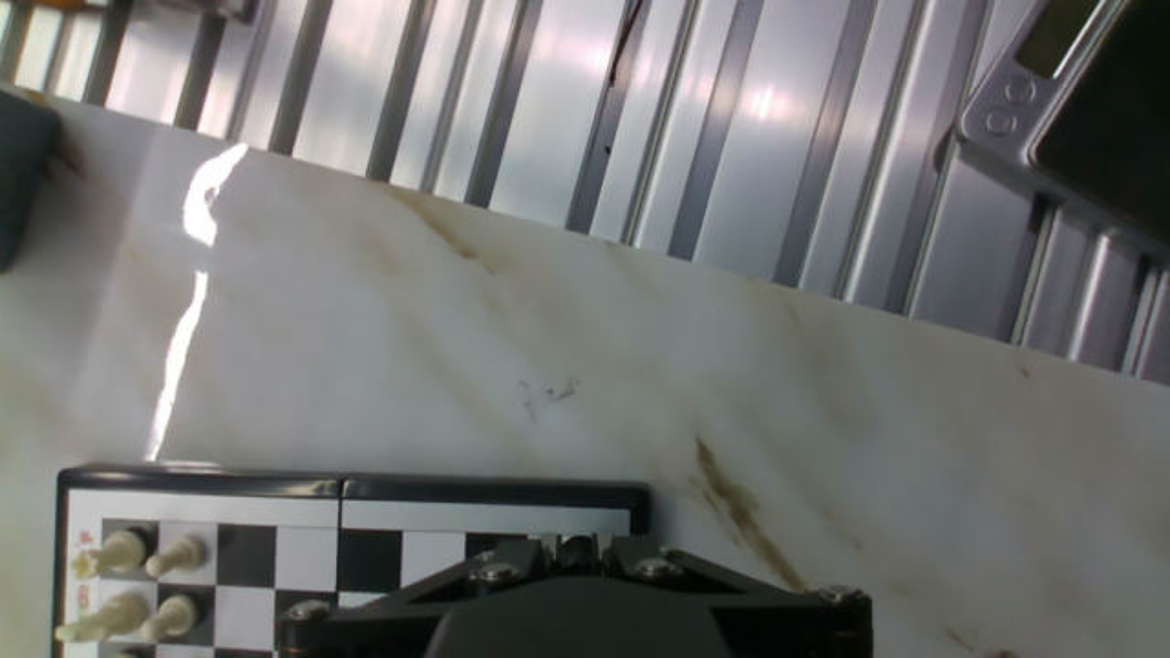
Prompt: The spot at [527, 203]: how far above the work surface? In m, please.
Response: 0.000 metres

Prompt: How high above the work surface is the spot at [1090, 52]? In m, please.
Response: 0.015 metres

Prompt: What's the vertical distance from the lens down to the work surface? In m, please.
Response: 0.301 metres

